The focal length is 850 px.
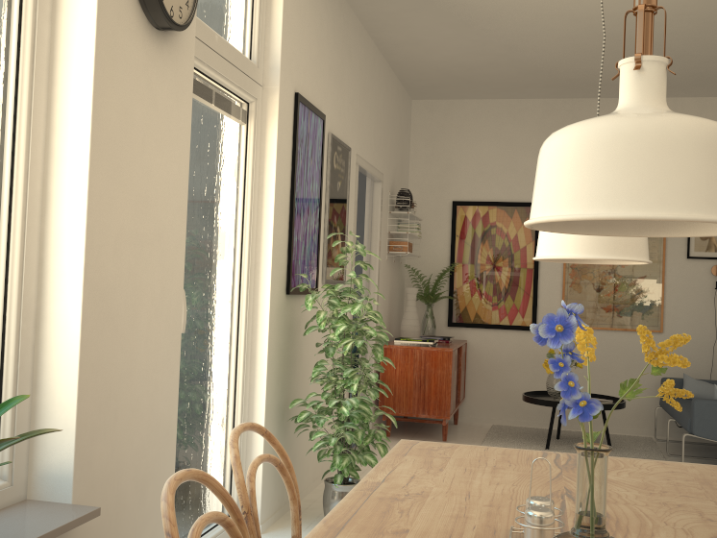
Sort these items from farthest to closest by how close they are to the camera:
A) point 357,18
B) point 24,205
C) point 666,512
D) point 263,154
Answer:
point 357,18, point 263,154, point 24,205, point 666,512

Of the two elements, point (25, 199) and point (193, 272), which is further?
point (193, 272)

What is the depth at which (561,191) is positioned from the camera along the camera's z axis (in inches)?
32.5

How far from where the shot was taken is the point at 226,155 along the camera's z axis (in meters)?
3.66

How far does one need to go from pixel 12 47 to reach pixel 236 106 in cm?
155

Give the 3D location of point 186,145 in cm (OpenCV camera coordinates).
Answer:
(-60, -43, 296)

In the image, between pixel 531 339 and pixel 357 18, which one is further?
pixel 531 339

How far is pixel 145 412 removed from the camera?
2.73 m

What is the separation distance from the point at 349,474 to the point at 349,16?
2.83 meters

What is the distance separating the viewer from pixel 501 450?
2153 millimetres

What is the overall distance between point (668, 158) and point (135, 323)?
83.4 inches

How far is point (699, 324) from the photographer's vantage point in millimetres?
7252

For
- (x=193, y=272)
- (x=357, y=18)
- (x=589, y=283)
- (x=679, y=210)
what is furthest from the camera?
(x=589, y=283)

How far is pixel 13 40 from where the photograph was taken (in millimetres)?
2265

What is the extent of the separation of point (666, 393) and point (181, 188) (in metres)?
2.20

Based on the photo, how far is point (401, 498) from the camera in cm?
161

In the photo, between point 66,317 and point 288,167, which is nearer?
point 66,317

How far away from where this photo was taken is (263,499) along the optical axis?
13.0 ft

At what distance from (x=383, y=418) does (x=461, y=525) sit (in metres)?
5.12

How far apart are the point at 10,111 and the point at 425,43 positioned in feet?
13.8

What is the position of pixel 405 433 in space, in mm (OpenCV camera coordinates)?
(373, 1321, 6848)

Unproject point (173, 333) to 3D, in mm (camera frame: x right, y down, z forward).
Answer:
(-635, 222, 2913)

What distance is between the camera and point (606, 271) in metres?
7.41
